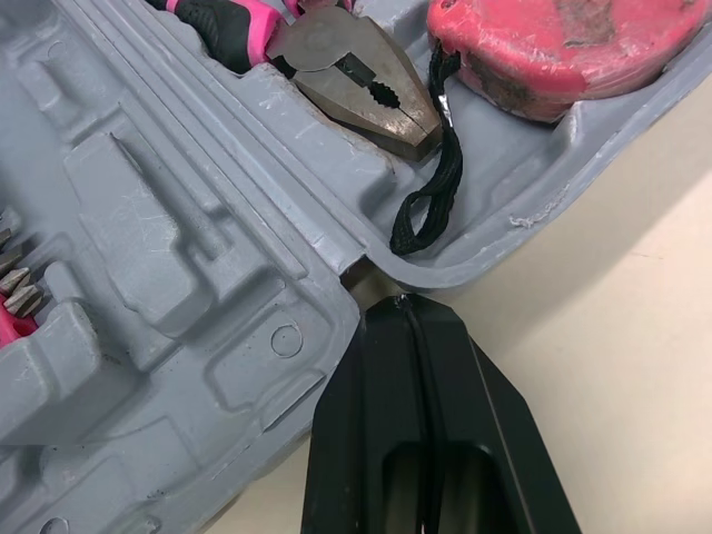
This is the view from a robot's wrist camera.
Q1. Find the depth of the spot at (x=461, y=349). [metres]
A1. 0.075 metres

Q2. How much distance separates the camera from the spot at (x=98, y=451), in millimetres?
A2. 104 millimetres

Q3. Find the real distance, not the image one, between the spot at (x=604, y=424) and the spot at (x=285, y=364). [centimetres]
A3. 7.2 centimetres

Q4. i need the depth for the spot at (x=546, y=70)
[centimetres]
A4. 9.8 centimetres

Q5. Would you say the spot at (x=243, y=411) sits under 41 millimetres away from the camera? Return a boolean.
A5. false

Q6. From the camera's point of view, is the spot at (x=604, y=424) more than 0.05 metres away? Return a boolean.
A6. true

